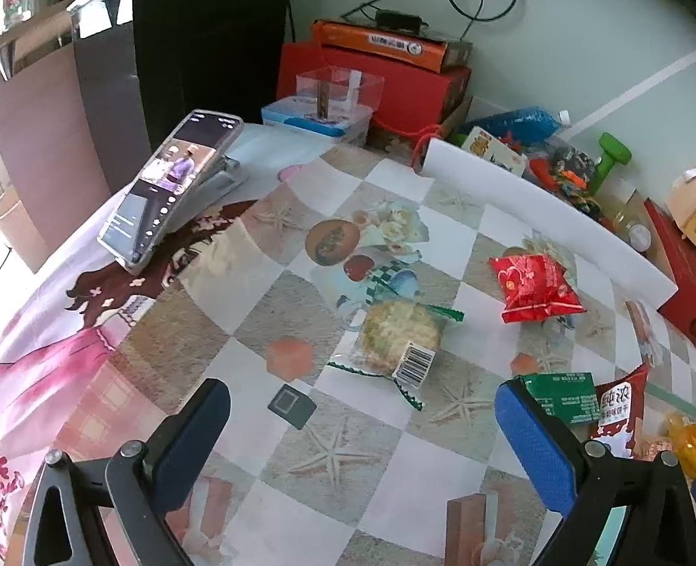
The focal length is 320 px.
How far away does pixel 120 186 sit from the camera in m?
0.539

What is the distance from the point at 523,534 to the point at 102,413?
26.6cm

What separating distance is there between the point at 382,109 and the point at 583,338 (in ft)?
1.398

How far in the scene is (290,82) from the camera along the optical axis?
0.484 metres

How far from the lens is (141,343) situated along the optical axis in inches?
5.93

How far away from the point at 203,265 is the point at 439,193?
0.242m

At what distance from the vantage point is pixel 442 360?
0.208m

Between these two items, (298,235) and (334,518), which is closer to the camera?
(334,518)

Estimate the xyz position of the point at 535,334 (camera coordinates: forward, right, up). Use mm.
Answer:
(229, 158, -43)

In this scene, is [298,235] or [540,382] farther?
[298,235]

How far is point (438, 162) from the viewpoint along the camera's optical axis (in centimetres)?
35.5

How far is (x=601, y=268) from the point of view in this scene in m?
0.311

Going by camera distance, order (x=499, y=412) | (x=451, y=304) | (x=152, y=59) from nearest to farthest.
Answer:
1. (x=499, y=412)
2. (x=451, y=304)
3. (x=152, y=59)

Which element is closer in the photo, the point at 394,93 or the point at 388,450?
the point at 388,450

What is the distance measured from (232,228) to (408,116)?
359 millimetres

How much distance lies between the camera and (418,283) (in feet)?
0.803

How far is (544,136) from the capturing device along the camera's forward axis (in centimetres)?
44.8

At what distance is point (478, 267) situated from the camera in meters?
0.262

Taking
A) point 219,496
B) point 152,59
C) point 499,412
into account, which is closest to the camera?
point 499,412

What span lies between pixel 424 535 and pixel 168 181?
0.327 meters

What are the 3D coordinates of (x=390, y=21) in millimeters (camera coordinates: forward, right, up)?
(382, 64, 430)

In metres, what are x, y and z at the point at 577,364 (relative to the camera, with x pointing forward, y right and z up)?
(0.215, 0.199, -0.070)

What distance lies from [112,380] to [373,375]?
0.155 meters
